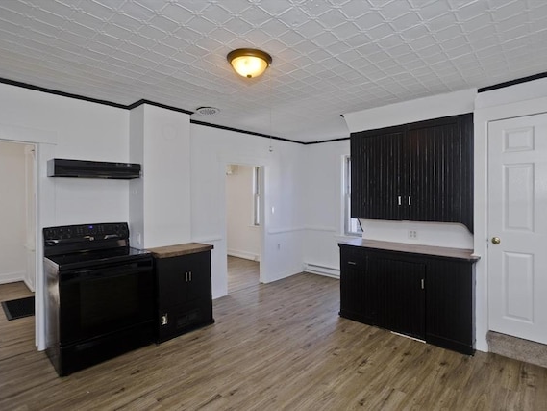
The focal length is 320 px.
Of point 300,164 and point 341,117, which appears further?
point 300,164

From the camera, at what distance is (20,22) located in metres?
2.05

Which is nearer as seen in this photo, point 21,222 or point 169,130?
point 169,130

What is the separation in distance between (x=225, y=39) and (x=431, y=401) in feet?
9.86

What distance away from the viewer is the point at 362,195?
4047 millimetres

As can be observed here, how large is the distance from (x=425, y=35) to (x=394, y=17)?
35 cm

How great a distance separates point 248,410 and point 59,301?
1824mm

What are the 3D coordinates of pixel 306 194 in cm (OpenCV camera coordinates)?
(66, -21, 626)

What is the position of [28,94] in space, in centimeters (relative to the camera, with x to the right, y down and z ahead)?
(-233, -105, 310)

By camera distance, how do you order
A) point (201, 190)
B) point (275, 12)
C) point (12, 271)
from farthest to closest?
point (12, 271) > point (201, 190) > point (275, 12)

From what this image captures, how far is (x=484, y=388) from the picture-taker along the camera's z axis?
2.43m

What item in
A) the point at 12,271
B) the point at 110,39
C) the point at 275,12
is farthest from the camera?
the point at 12,271

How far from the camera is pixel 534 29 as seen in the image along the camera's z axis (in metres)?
2.01

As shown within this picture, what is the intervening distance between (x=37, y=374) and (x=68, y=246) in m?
1.16

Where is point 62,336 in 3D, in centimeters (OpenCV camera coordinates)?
(-179, 111, 274)

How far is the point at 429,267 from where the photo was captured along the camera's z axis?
3.23 meters

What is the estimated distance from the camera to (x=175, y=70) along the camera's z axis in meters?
2.77

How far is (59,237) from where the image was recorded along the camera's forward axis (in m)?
3.26

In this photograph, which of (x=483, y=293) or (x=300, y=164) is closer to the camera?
(x=483, y=293)

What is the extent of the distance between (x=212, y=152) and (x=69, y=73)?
2089mm

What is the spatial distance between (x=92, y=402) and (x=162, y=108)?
115 inches

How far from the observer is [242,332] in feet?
11.6

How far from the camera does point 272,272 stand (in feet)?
18.4
